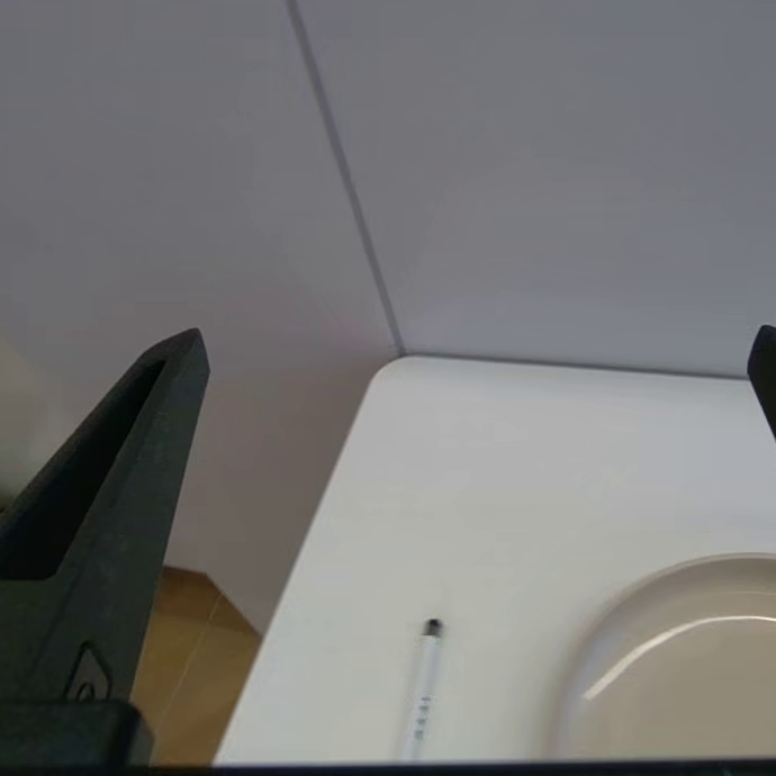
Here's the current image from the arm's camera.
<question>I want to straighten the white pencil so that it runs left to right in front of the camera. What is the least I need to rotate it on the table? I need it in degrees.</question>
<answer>77 degrees</answer>
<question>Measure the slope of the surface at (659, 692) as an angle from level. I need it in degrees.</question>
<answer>6 degrees</answer>
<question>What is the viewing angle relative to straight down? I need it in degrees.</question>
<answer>44 degrees</answer>
